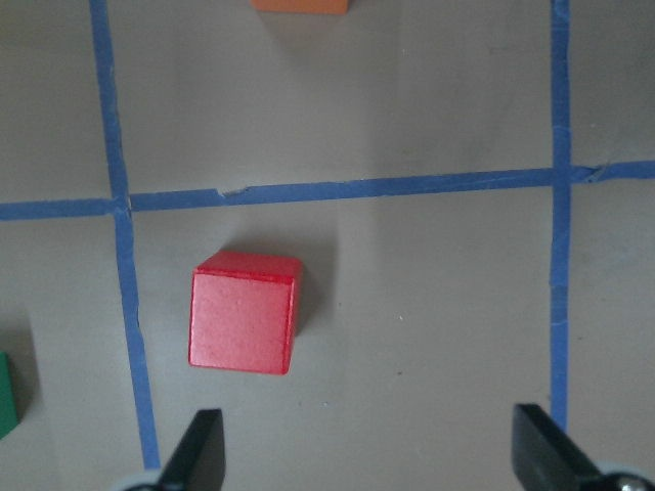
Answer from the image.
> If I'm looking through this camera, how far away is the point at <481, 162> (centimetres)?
Estimated at 25.7 cm.
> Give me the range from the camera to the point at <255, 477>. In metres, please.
0.288 m or so.
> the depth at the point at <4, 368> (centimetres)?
I'd say 27.5 cm.
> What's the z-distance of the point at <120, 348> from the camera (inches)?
The point at <120, 348> sits about 10.9 in away.
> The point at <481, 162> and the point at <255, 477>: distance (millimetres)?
It comes to 227 mm.
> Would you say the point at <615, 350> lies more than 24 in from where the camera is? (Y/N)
N
